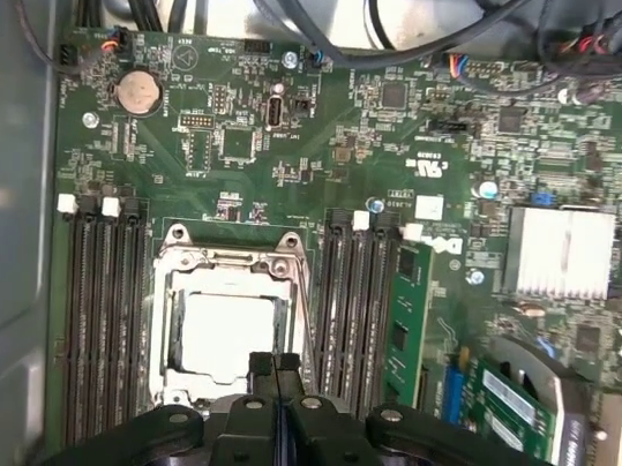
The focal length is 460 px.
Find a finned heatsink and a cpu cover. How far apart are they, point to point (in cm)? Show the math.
Finned heatsink: pixel (559, 252), depth ≈ 21.7 cm
Cpu cover: pixel (229, 256), depth ≈ 22.1 cm
Gap across the image ≈ 15.8 cm
Depth gap = 22.1 - 21.7 = 0.4 cm
Distance = √(gap across the image² + depth gap²) = √(15.8² + 0.4²) = 15.8 cm
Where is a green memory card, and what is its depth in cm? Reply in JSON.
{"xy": [411, 329], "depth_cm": 20.2}
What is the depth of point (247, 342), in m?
0.222
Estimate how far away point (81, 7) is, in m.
0.232
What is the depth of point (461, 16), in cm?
23.3
